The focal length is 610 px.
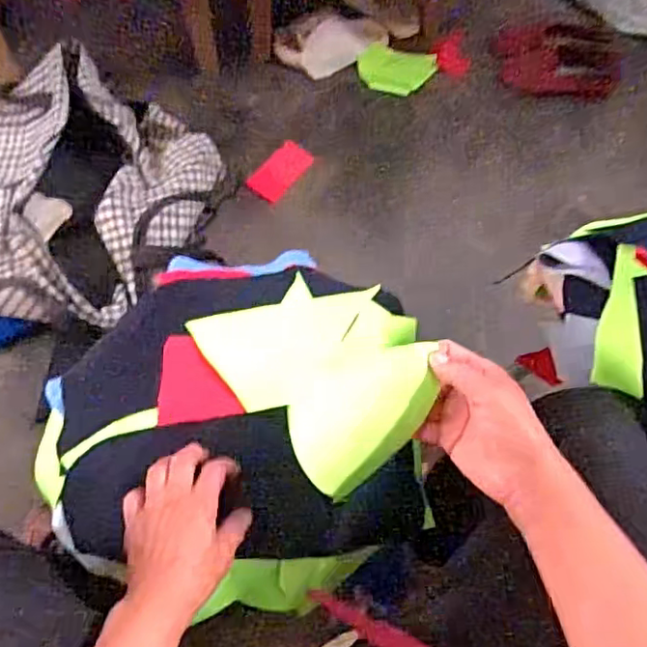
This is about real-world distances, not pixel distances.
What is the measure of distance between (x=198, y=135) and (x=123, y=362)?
591mm

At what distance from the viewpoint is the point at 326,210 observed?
1150 millimetres

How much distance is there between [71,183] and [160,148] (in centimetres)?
16.2

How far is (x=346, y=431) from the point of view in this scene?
0.555 metres

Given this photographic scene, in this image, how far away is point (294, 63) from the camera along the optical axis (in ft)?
3.947

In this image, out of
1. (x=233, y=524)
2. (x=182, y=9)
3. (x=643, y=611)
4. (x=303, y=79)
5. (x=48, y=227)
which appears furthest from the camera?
(x=303, y=79)

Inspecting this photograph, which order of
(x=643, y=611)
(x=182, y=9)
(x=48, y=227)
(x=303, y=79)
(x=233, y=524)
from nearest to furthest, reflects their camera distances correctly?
(x=643, y=611) → (x=233, y=524) → (x=48, y=227) → (x=182, y=9) → (x=303, y=79)

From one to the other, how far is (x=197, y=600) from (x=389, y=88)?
41.31 inches

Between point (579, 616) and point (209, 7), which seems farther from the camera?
point (209, 7)

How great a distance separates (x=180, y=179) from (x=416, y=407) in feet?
2.247

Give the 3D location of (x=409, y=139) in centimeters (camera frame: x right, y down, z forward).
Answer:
(17.2, -36.7, 122.5)

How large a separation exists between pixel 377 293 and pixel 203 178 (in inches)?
19.45

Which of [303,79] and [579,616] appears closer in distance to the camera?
[579,616]

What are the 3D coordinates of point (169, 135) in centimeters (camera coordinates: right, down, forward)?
(-26.7, -32.6, 106.6)

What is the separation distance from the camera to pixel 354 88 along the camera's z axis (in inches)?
48.31

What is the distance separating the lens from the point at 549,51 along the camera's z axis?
129.5 centimetres

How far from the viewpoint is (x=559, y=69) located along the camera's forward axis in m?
1.269

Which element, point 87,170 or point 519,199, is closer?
point 87,170

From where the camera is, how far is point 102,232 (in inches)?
35.82

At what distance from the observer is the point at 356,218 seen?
1144mm

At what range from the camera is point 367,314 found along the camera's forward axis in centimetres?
62.9

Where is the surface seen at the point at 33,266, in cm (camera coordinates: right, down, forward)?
(-40.8, -8.1, 86.3)

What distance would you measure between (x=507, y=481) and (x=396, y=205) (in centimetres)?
78.8
